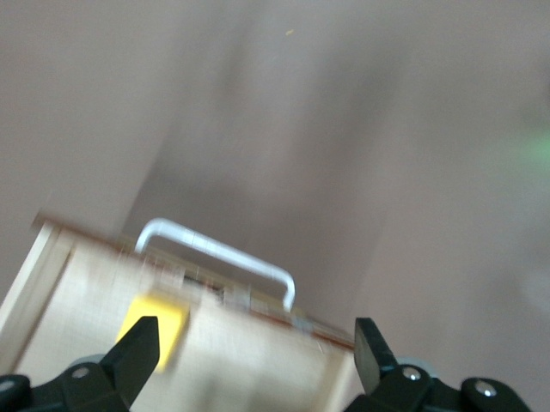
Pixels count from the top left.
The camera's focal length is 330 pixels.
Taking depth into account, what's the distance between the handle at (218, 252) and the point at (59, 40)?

approximately 390 millimeters

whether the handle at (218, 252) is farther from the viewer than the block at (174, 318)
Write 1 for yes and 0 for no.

1

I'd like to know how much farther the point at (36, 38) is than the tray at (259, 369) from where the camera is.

approximately 73 millimeters

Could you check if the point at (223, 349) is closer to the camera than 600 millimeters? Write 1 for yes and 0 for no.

1

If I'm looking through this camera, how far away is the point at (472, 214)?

approximately 523 millimeters

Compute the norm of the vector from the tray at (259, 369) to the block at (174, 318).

approximately 123 millimeters

